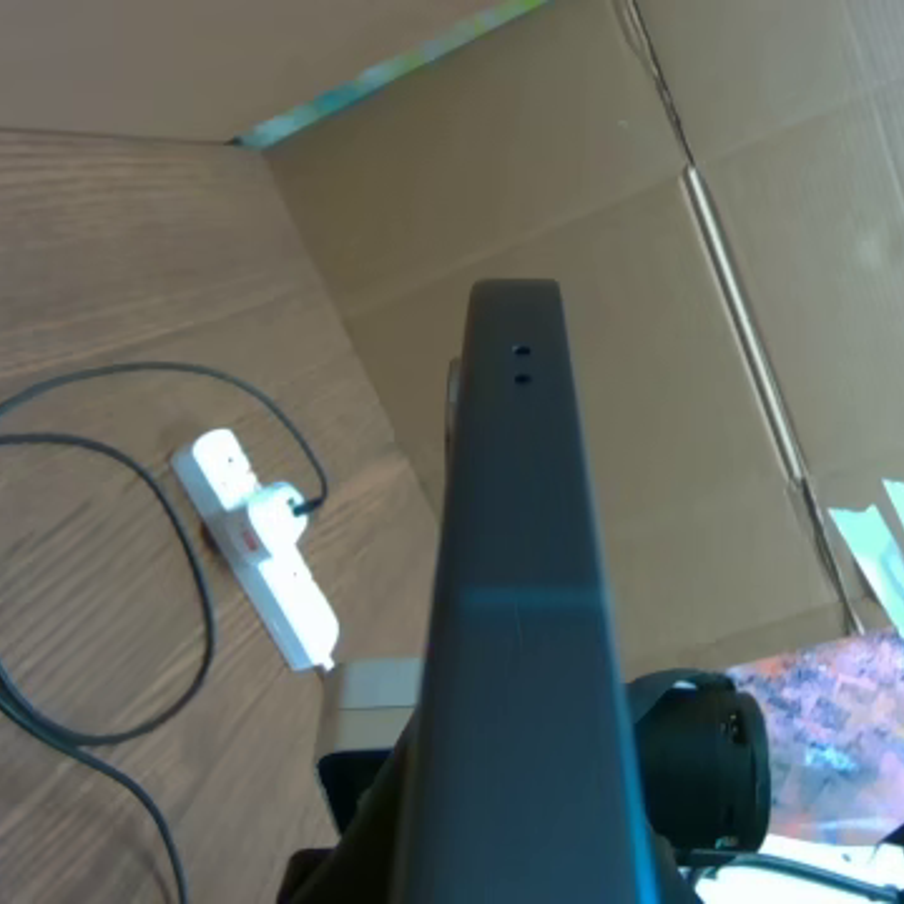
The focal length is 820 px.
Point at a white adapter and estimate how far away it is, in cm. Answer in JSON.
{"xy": [254, 523], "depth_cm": 61.1}
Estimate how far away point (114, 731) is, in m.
0.49
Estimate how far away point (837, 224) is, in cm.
86.8
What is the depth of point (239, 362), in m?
0.75
